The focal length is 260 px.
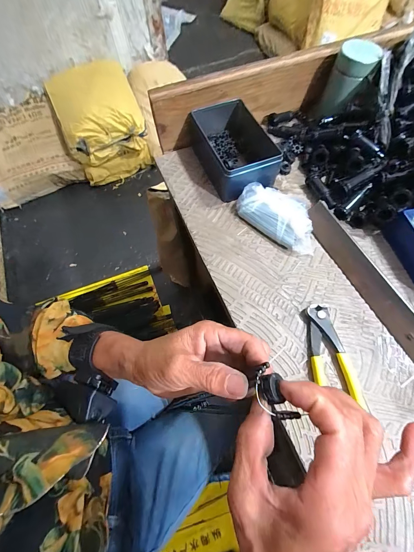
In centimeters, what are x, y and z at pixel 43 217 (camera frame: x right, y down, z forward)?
(-85.5, -30.9, 136.5)

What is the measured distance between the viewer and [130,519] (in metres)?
0.383

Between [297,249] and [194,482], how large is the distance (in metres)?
0.408

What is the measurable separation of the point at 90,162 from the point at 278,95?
46.96 inches

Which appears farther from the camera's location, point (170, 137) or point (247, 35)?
point (247, 35)

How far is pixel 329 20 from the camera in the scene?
4.721 feet

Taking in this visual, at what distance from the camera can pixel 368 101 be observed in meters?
0.431

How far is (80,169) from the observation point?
1.395 metres

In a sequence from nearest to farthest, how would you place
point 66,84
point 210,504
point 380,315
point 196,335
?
point 196,335, point 380,315, point 210,504, point 66,84

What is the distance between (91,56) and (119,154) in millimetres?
600

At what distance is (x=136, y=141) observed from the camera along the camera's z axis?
134.7 centimetres

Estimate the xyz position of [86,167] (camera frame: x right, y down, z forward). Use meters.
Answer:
(-0.640, -0.577, 1.386)

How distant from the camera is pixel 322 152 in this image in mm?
413

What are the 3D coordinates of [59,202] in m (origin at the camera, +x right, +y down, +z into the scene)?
(-0.793, -0.397, 1.403)

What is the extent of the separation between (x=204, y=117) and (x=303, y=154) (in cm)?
18.3

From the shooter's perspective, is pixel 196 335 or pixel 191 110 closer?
pixel 196 335

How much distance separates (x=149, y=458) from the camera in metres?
0.425

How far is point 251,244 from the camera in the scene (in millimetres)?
389

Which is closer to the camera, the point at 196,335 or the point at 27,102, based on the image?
the point at 196,335

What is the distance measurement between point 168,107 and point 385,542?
58.7cm

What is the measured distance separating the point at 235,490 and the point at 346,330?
252 mm

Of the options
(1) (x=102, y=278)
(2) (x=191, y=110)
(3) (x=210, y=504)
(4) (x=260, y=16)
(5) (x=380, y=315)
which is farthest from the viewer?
(4) (x=260, y=16)

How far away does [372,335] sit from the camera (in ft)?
1.083
